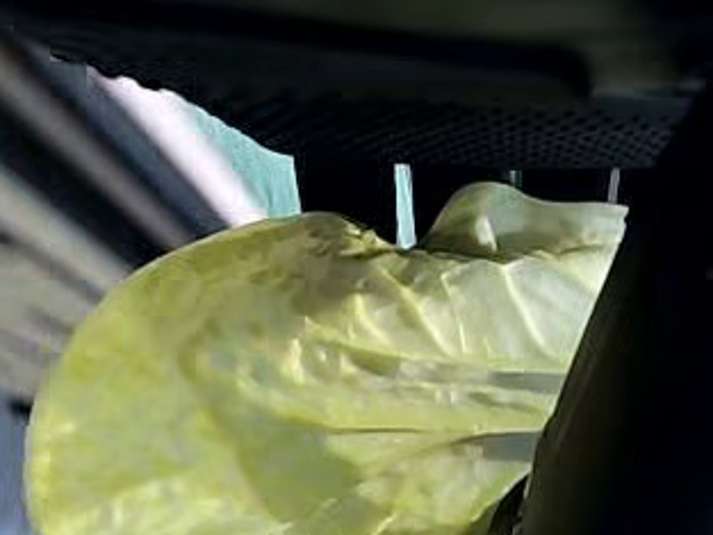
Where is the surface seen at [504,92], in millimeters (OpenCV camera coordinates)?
(13, -15, 60)

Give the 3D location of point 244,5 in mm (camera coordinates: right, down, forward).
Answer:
(-8, -20, 60)

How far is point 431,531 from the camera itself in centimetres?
9.5

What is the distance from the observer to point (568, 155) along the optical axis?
0.07 metres

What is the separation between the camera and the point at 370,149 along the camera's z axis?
0.08m

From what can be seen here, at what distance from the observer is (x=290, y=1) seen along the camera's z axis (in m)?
0.06

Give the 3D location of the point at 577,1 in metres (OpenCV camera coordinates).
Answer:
(0.016, -0.019, 0.050)

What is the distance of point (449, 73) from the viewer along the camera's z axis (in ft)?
0.20

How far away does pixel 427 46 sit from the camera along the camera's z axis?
57mm

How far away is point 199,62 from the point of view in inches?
2.67

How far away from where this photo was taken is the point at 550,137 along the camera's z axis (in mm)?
71

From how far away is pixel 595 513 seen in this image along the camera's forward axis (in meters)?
0.06

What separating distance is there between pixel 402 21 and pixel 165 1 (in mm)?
19
